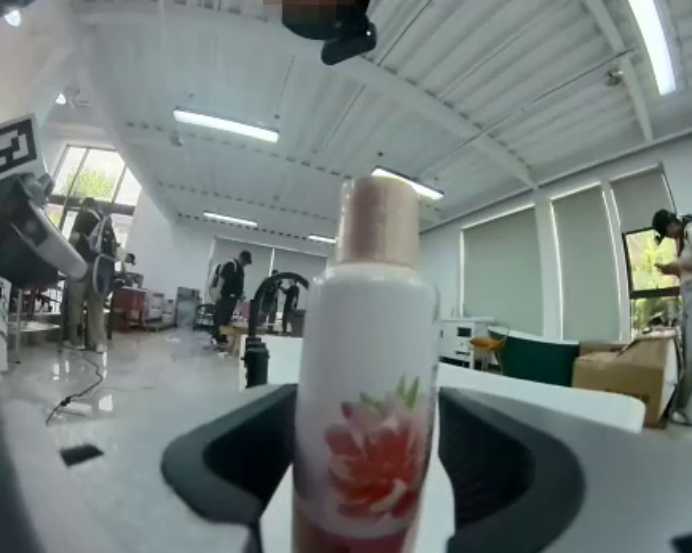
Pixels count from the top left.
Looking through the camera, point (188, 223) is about 5058 mm away.
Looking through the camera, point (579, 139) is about 1746 mm away.
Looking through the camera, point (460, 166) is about 2772 mm away.
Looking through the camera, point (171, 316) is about 4783 mm away.
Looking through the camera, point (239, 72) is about 1755 mm away.
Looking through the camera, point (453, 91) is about 1729 mm away.
